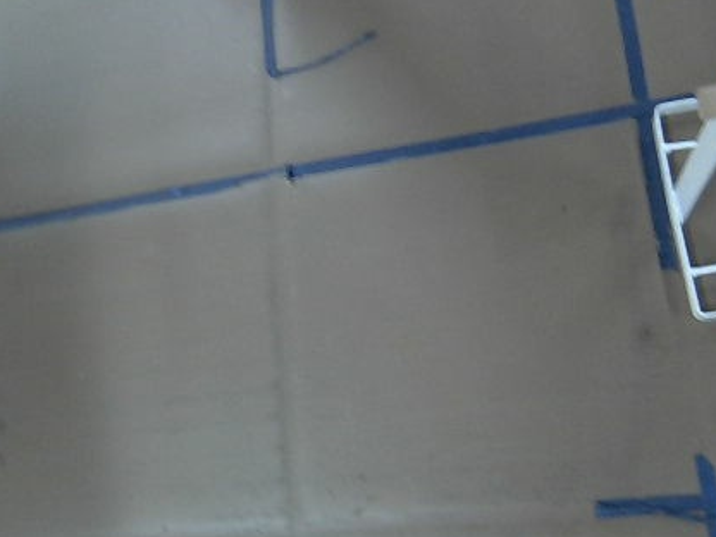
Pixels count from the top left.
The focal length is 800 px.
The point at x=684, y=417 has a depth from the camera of 46.8 cm.
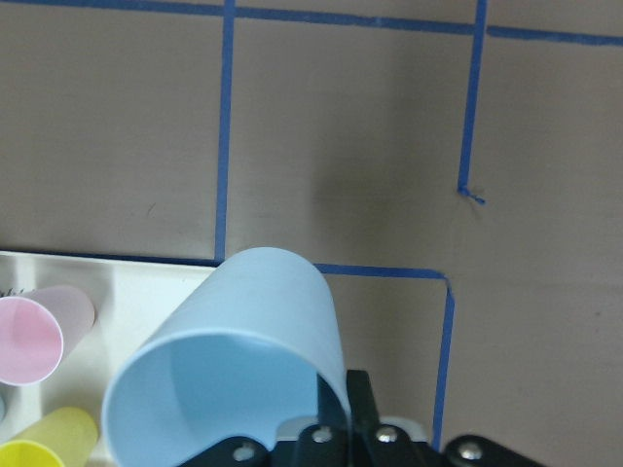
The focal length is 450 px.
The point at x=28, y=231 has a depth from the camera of 44.5 cm.
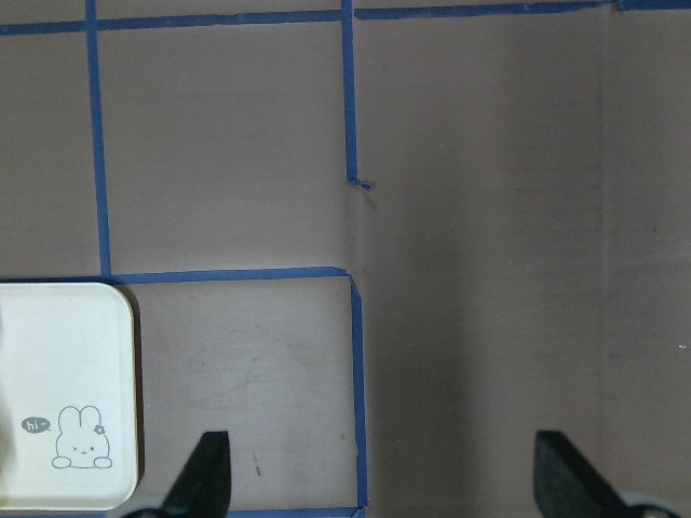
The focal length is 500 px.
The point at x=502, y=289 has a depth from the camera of 48.2 cm.
